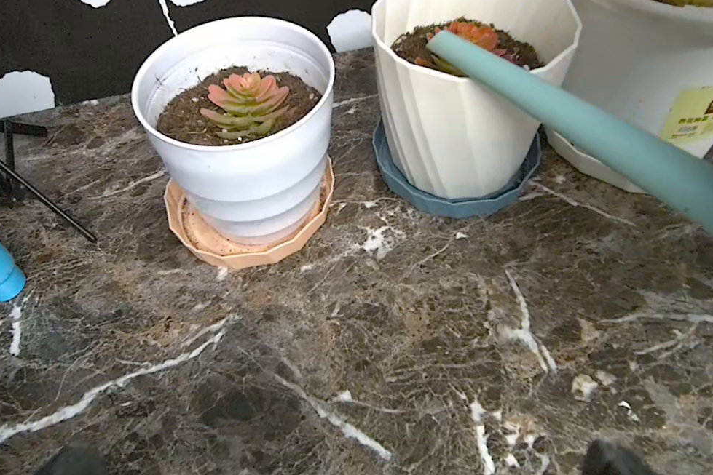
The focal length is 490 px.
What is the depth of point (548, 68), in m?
0.294
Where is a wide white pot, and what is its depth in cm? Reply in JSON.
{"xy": [248, 185], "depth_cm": 30.3}
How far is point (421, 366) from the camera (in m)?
0.310
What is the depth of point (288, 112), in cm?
33.6
